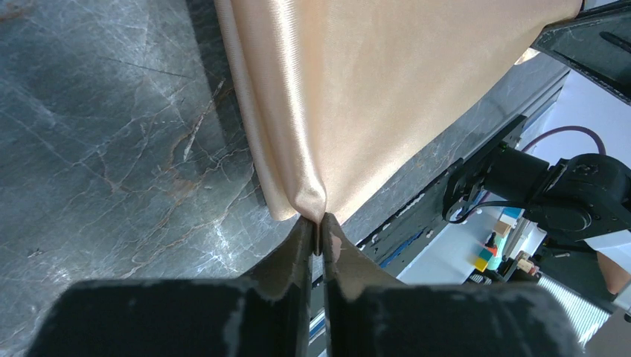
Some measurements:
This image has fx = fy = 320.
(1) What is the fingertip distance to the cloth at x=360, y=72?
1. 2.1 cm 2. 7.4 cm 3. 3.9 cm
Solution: 2. 7.4 cm
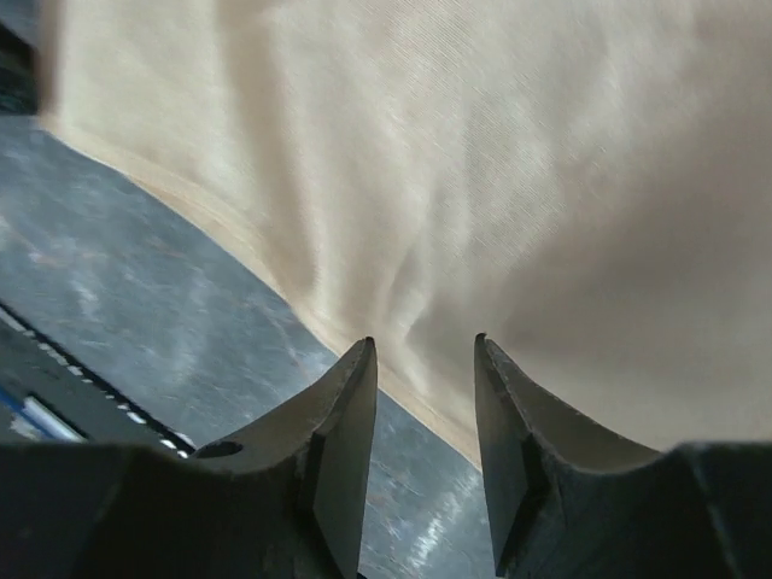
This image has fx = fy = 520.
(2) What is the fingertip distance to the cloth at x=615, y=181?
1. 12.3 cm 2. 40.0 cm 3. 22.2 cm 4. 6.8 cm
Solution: 4. 6.8 cm
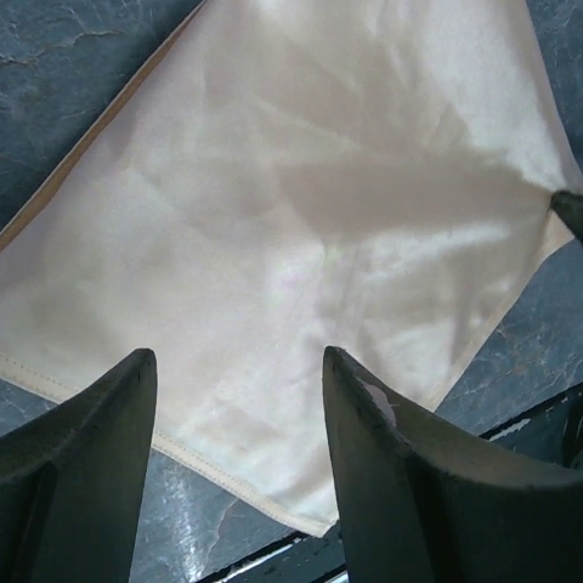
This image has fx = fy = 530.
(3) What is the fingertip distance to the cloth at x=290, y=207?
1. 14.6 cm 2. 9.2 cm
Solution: 2. 9.2 cm
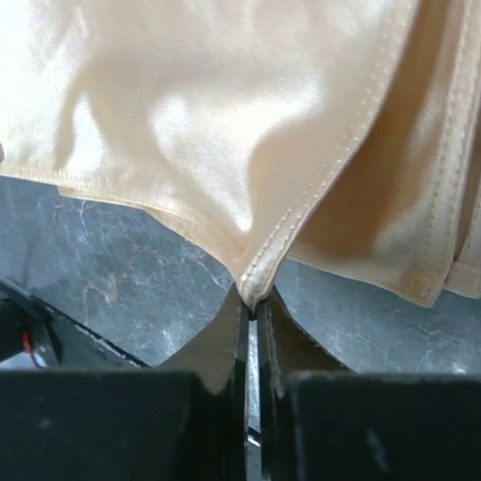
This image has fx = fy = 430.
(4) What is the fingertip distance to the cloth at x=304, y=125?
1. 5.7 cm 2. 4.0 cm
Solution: 1. 5.7 cm
